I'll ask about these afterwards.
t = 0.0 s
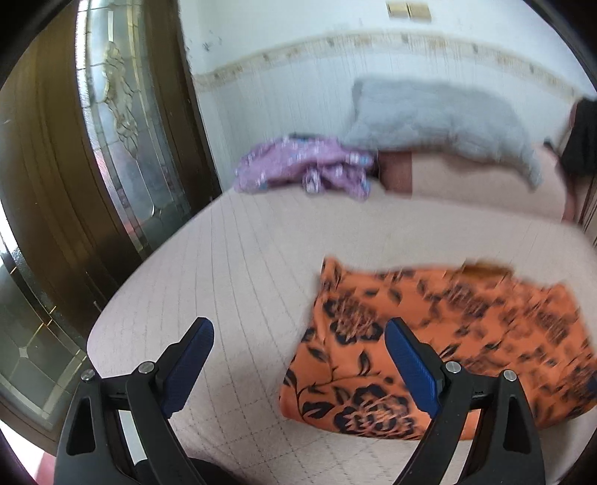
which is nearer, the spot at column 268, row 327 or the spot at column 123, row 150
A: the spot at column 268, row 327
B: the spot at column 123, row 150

A

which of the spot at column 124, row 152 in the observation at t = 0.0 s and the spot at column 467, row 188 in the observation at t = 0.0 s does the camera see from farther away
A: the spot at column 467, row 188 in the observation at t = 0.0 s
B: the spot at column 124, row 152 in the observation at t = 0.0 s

B

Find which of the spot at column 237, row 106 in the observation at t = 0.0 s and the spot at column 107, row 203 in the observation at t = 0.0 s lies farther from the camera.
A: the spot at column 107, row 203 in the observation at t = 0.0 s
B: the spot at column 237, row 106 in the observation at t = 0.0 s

B

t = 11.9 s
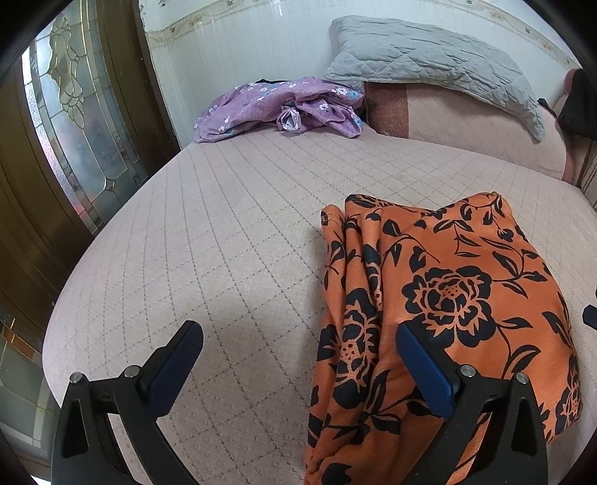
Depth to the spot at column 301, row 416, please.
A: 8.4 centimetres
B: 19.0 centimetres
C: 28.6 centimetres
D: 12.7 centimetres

D

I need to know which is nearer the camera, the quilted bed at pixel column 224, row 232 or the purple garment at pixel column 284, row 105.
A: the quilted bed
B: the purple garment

A

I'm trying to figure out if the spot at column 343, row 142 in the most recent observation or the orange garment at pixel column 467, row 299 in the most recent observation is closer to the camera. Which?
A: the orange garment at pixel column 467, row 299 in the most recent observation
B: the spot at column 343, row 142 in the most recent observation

A

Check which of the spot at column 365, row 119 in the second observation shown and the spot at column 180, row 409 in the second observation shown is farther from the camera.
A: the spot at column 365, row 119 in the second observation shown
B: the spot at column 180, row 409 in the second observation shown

A

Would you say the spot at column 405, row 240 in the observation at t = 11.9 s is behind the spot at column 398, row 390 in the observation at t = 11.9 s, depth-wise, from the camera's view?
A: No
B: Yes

B

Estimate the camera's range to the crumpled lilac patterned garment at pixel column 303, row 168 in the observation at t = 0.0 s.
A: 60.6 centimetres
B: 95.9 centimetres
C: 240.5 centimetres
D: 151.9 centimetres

A

